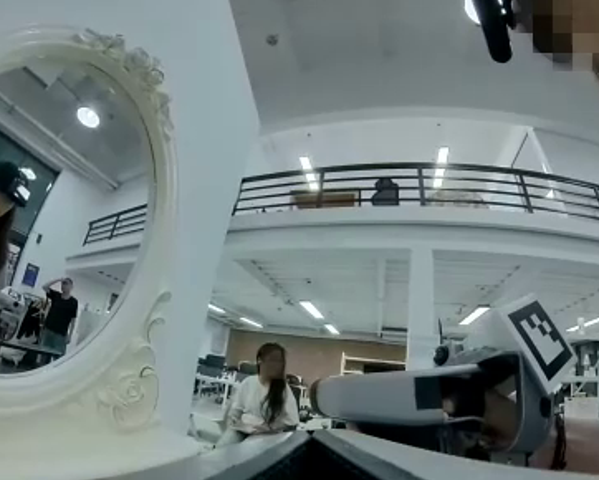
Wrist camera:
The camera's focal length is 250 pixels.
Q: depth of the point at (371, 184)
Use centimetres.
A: Roughly 341.5 cm.
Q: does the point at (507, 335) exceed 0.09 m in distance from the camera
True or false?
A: True.
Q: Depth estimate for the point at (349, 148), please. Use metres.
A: Roughly 5.077 m.
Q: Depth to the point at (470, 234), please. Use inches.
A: Roughly 94.6 in.
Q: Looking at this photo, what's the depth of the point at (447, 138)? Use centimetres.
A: Roughly 437.1 cm.
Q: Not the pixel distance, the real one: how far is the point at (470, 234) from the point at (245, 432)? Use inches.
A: Roughly 110.1 in.
